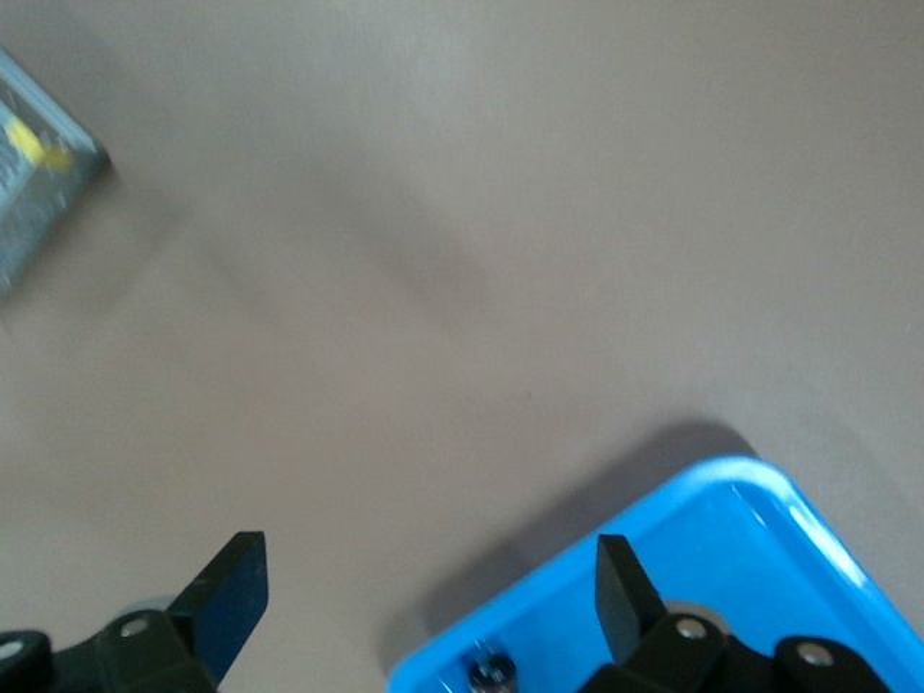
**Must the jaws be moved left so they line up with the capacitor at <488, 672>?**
No.

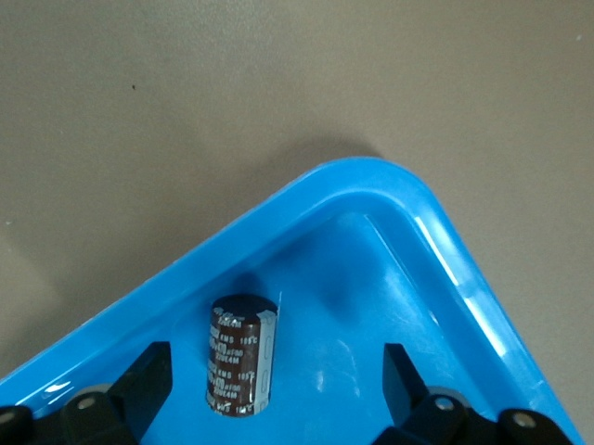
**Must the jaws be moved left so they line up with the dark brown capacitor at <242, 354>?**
Yes.

